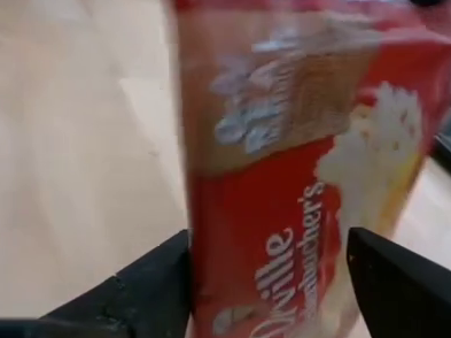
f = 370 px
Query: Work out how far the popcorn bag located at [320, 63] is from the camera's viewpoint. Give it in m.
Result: 0.073 m.
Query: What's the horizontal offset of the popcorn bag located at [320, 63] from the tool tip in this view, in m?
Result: 0.007 m right or so.
